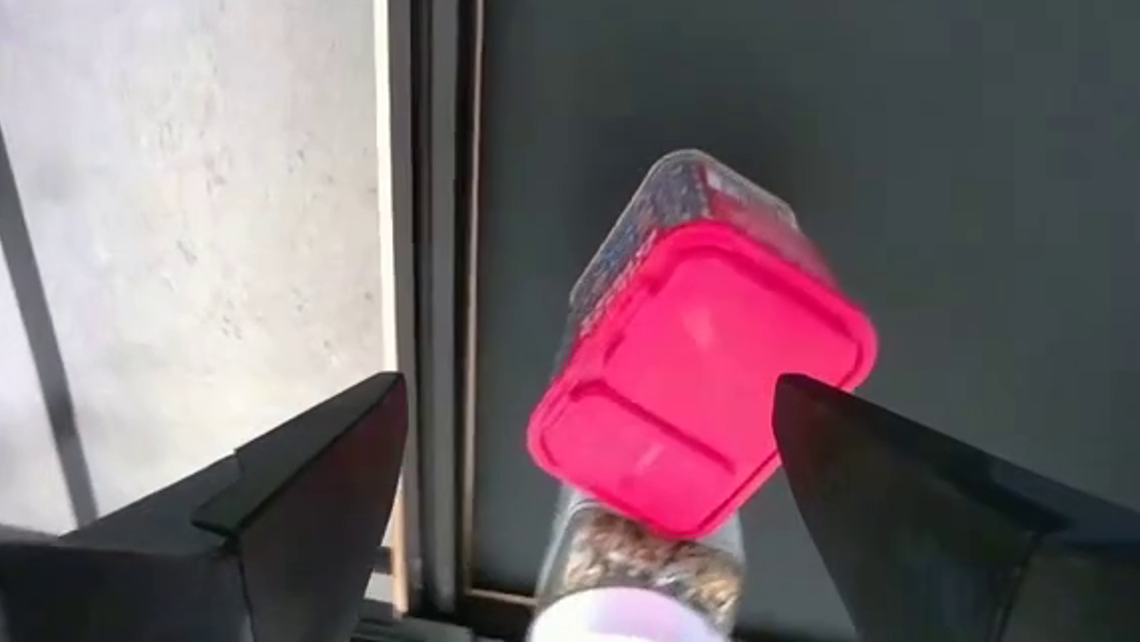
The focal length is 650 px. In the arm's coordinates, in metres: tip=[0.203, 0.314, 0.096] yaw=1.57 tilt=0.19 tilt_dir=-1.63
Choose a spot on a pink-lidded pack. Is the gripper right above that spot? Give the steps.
Pink-lidded pack: at (702, 379)
Where the gripper would land: (609, 363)
Offset right in the picture ≈ 0.017 m
Offset up in the picture ≈ -0.002 m
Picture right, in the arm's axes = (cos(yaw), sin(yaw)) = (cos(1.57), sin(1.57)) = (0.001, 1.000)
Picture up, in the arm's axes = (-sin(yaw), cos(yaw)) = (-1.000, 0.001)
Move = offset right × picture right + offset up × picture up = 0.017 × (0.001, 1.000) + (-0.002) × (-1.000, 0.001) = (0.002, 0.017) m
Target = tip + move = (0.203, 0.314) + (0.002, 0.017) = (0.205, 0.331) m
Length of the move = √(0.002² + 0.017²) = 0.017 m
Lined up (within 0.02 m)? 0.017 < 0.02, so yes
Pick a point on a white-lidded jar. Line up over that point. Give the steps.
White-lidded jar: at (640, 573)
Where the gripper would land: (609, 363)
Offset right in the picture ≈ 0.008 m
Offset up in the picture ≈ -0.046 m
Picture right, in the arm's axes = (cos(yaw), sin(yaw)) = (cos(1.57), sin(1.57)) = (0.001, 1.000)
Picture up, in the arm's axes = (-sin(yaw), cos(yaw)) = (-1.000, 0.001)
Move = offset right × picture right + offset up × picture up = 0.008 × (0.001, 1.000) + (-0.046) × (-1.000, 0.001) = (0.046, 0.008) m
Target = tip + move = (0.203, 0.314) + (0.046, 0.008) = (0.249, 0.322) m
Length of the move = √(0.046² + 0.008²) = 0.047 m
Lined up before the move (within 0.02 m)? 0.047 ≥ 0.02, so no
